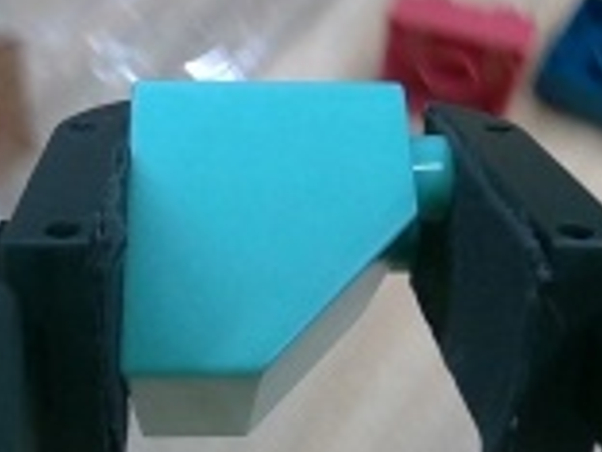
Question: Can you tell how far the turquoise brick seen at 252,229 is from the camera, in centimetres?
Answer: The depth is 8.4 centimetres.

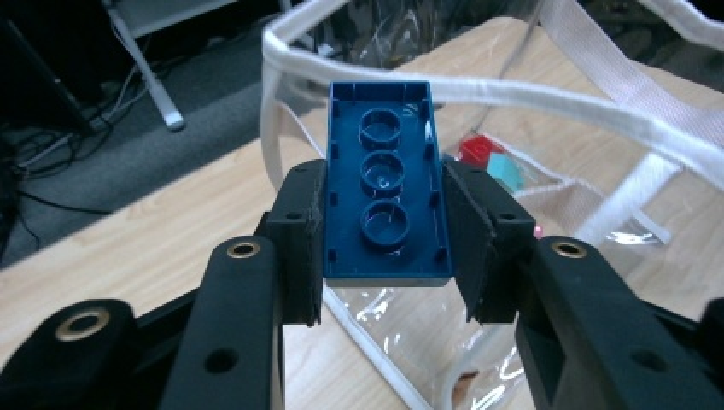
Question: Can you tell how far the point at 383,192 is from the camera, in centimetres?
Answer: The depth is 10.7 centimetres.

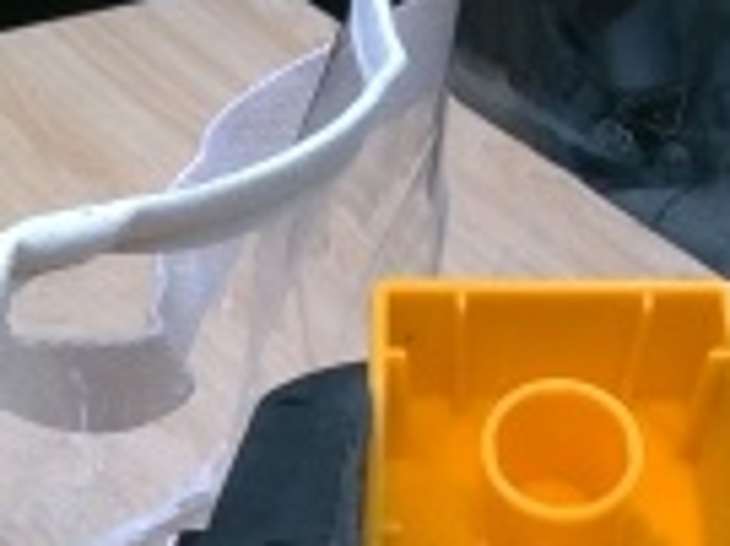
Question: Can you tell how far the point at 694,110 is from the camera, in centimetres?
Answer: The depth is 28.4 centimetres.

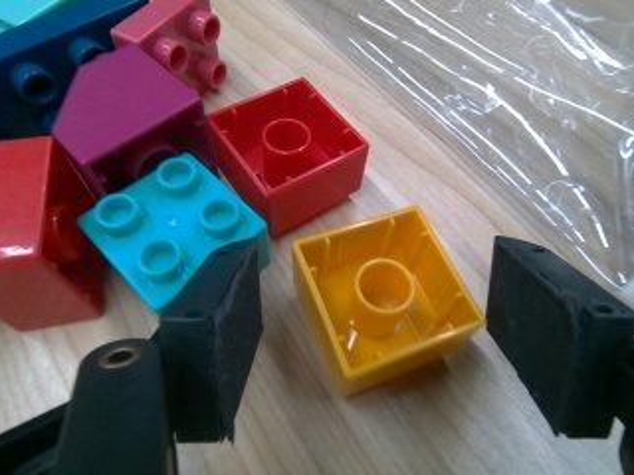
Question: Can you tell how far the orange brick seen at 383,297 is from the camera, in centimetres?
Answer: The depth is 10.2 centimetres.

